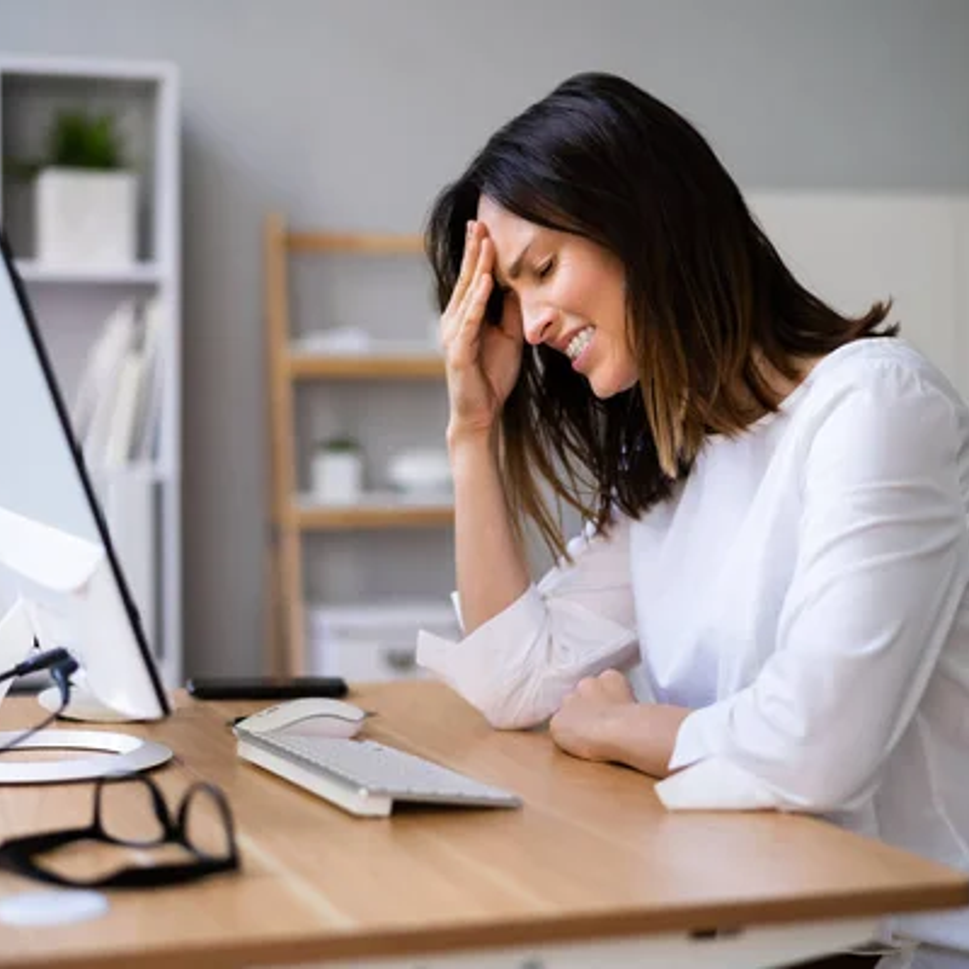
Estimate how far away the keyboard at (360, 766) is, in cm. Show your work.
Endpoints: (234, 732), (521, 804)
Physical span ≈ 23.4 cm
Apparent span = √((521 - 234)² + (804 - 732)²) = 296 px
Focal length ≈ 1770 px
Depth = focal length × physical span / apparent span = 1770 × 23.4 / 296 = 139.9 cm
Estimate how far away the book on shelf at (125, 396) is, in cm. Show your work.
Endpoints: (132, 301), (105, 471)
Physical span ≈ 35.4 cm
Apparent span = √((132 - 105)² + (471 - 301)²) = 172 px
Depth = focal length × physical span / apparent span = 1770 × 35.4 / 172 = 364.3 cm
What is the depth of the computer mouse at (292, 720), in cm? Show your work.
Endpoints: (234, 724), (362, 729)
Physical span ≈ 12.4 cm
Apparent span = √((362 - 234)² + (729 - 724)²) = 128 px
Depth = focal length × physical span / apparent span = 1770 × 12.4 / 128 = 171.5 cm
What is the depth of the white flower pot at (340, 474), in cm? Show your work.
Endpoints: (336, 451), (336, 504)
Physical span ≈ 11.8 cm
Apparent span = 504 - 451 = 53 px
Depth = focal length × physical span / apparent span = 1770 × 11.8 / 53 = 394.1 cm
